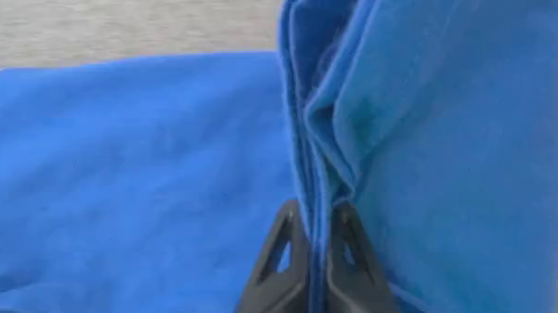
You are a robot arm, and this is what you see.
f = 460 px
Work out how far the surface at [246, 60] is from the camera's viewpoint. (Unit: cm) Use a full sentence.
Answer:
Along the camera's viewing axis, the surface at [246, 60] is 16.6 centimeters out.
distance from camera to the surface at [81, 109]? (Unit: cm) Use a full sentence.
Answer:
The surface at [81, 109] is at a depth of 17.2 centimeters.
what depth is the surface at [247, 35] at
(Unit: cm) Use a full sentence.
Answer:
Measured from the camera, the surface at [247, 35] is 17.5 centimeters away.
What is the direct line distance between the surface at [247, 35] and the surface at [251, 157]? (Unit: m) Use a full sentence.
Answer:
The direct distance between the surface at [247, 35] and the surface at [251, 157] works out to 0.048 meters.
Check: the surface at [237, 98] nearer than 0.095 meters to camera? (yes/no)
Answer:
no
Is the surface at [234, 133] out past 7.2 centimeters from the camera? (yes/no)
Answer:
yes
